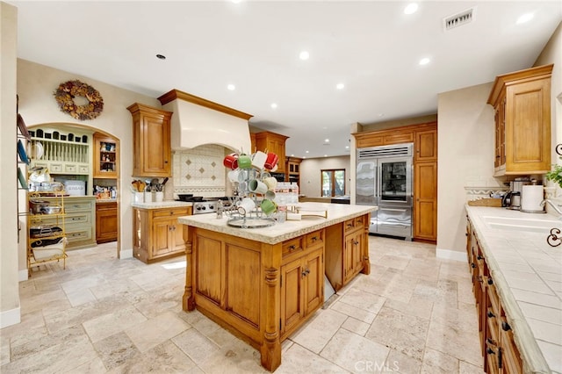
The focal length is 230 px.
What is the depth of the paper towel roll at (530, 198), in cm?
253.1
